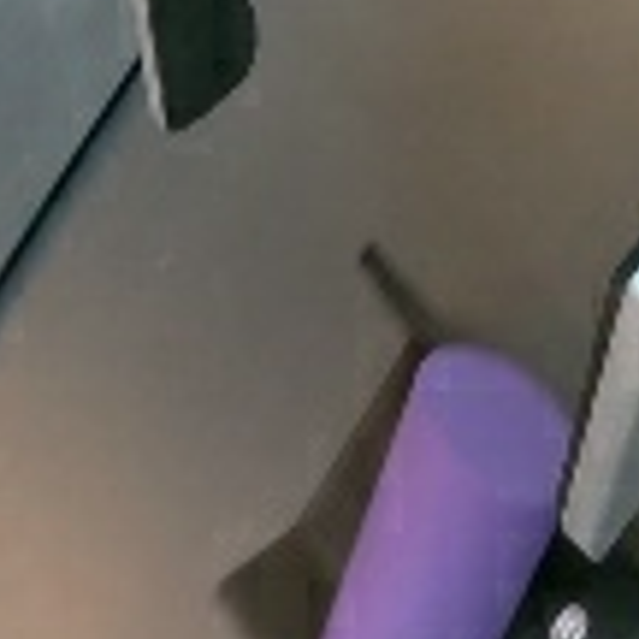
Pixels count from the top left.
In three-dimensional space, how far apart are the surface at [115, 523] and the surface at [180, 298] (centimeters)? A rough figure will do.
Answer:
8
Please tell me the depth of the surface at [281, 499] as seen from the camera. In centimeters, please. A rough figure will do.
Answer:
37
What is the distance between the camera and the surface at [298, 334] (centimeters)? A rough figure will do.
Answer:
38
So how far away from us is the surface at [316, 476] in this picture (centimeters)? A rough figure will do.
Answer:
36
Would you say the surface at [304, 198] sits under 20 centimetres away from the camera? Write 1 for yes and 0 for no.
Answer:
0
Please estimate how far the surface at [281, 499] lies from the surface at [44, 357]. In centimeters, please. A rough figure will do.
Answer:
13
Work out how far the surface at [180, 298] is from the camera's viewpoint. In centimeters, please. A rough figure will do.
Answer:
40
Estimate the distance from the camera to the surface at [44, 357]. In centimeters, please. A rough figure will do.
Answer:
42
